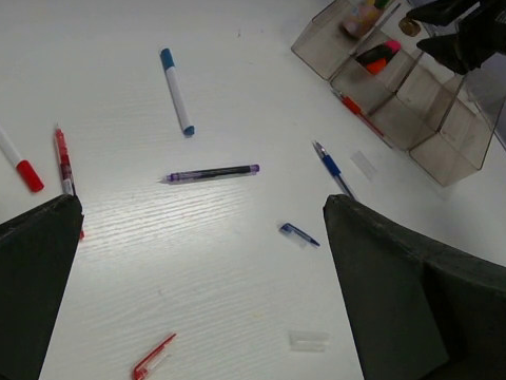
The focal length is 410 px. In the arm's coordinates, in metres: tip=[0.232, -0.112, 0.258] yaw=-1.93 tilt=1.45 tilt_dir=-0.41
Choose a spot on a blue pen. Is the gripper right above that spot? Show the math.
Blue pen: pixel (333, 169)
Spot straight below the gripper: (103, 322)
Offset right in the image ≈ 0.264 m
Offset up in the image ≈ 0.203 m
Image right, in the arm's axes = (cos(yaw), sin(yaw)) = (cos(-1.93), sin(-1.93)) = (-0.352, -0.936)
Image up, in the arm's axes = (-sin(yaw), cos(yaw)) = (0.936, -0.352)
Move = offset right · image right + offset up · image up = 0.264 · (-0.352, -0.936) + 0.203 · (0.936, -0.352) = (0.097, -0.319) m
New position = tip + move = (0.232, -0.112) + (0.097, -0.319) = (0.329, -0.431) m
Length of the move = √(0.097² + (-0.319)²) = 0.333 m
Lined up (within 0.02 m)? 0.333 ≥ 0.02, so no
